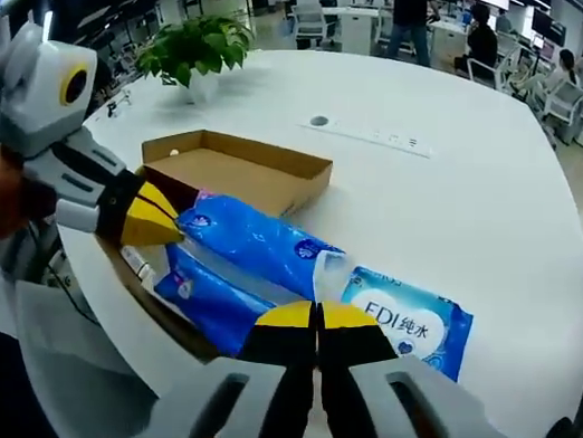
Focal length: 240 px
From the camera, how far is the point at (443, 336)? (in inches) 7.4 in
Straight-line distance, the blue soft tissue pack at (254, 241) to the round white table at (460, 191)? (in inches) 14.6 in
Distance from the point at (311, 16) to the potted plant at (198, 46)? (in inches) 114.1 in
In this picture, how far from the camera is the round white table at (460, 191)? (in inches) 13.0 in
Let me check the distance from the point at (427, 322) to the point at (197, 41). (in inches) 31.1 in
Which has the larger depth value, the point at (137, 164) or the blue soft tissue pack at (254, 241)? the point at (137, 164)
